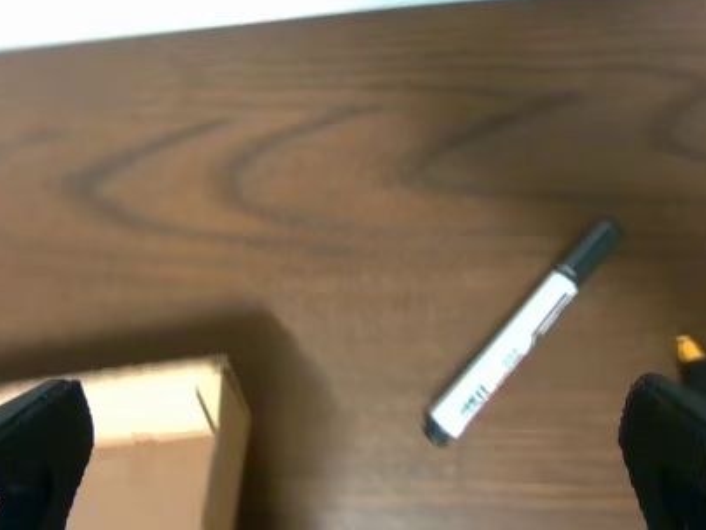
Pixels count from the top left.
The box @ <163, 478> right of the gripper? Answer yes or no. no
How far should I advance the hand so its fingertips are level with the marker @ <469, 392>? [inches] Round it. around 5 inches
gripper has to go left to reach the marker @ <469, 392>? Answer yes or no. no
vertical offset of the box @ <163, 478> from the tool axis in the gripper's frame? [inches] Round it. down 6 inches
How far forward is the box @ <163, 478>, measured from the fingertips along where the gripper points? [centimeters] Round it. around 11 centimeters
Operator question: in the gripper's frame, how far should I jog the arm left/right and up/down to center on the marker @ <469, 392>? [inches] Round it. right 2 inches / down 5 inches
